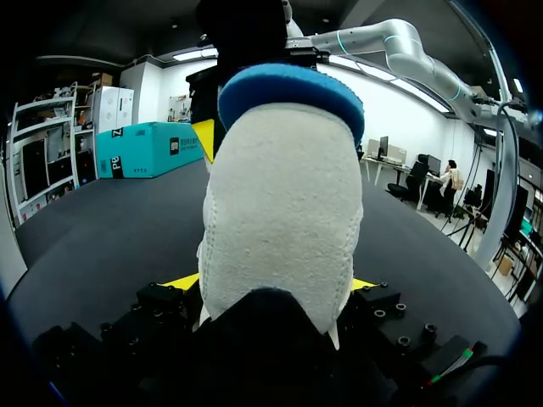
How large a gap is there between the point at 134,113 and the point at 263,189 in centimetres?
375.7

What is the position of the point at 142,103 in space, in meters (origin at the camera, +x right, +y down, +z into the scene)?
(-2.388, -1.963, 2.309)

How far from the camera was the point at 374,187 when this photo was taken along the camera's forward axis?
0.517 metres

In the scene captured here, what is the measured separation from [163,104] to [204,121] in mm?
3935

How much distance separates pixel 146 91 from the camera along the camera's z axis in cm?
227.4

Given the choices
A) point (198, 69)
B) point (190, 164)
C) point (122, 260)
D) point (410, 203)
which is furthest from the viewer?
point (410, 203)

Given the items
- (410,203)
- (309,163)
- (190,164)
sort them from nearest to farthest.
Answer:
(309,163), (190,164), (410,203)

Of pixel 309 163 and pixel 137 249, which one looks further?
pixel 137 249

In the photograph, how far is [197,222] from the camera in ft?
0.735

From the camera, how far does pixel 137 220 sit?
209 mm

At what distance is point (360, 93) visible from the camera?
102.27 inches

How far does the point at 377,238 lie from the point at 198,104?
28.4cm

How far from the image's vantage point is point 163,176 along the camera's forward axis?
0.431 m

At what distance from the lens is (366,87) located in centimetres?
253.4

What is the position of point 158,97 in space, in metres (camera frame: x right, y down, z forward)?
(-2.320, -2.293, 2.665)

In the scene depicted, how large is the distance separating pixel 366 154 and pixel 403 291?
3538 mm

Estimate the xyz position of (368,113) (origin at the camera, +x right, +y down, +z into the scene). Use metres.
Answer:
(1.914, -1.838, 2.730)

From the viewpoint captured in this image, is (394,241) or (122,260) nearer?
(122,260)

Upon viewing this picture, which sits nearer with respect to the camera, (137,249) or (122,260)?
(122,260)

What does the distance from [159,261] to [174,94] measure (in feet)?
12.882

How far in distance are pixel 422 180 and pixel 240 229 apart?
3174mm

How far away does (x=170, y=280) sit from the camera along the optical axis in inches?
4.99

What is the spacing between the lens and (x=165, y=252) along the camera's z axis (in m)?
0.159
